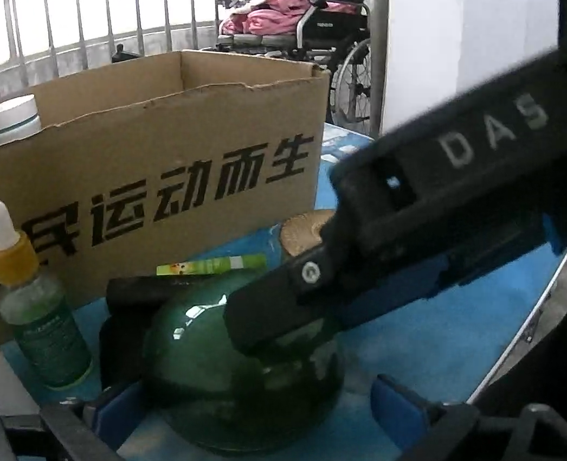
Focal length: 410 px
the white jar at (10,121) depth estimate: 270mm.
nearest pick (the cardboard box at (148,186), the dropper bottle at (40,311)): The dropper bottle.
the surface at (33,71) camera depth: 1590mm.
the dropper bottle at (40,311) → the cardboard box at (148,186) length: 95mm.
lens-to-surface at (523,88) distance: 69mm.
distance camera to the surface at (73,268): 210mm.
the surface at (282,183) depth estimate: 287mm.
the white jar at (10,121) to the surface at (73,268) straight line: 167mm.
